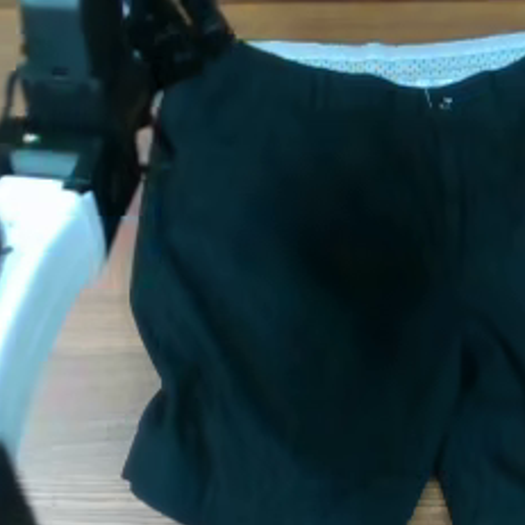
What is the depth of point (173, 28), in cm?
71.2
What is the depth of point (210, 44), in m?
0.74
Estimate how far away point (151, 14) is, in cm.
70.6
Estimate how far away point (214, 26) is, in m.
0.73
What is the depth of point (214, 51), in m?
0.74
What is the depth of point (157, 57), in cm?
71.9
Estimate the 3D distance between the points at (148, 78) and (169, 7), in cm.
5.2
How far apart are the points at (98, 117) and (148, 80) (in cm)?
8.6
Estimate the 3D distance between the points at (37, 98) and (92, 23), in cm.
5.6
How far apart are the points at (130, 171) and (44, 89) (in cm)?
6.8
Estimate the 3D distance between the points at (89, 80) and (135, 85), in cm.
7.0
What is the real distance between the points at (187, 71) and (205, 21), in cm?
3.7
